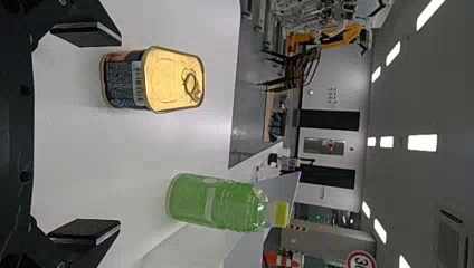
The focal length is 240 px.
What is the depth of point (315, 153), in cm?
780.1
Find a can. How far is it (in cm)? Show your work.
Position in the image: (152, 77)
Opposite edges: (153, 47), (153, 111)
Span in pixels = 111 - 47 = 64 px
Real span ~ 5.2 cm
Distance from the camera = focal length * real span / span in pixels = 240 * 5.2 / 64 = 19.5 cm
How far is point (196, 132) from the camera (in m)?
0.377
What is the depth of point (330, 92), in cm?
753.7
